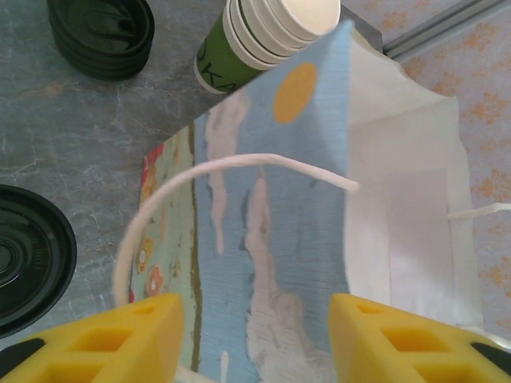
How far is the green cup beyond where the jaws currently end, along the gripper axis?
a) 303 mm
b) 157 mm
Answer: a
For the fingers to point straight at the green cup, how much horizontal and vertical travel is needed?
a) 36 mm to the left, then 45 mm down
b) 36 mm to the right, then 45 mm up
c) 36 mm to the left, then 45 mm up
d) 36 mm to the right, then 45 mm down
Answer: c
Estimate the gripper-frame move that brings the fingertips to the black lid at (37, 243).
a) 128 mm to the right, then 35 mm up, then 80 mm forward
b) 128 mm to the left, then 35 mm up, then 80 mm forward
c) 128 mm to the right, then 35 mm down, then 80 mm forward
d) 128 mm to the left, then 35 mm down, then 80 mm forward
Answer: d
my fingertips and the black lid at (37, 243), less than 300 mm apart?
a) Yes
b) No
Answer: a
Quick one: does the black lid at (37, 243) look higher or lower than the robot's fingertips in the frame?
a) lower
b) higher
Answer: b
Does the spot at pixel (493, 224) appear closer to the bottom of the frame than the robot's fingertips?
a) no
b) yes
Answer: a
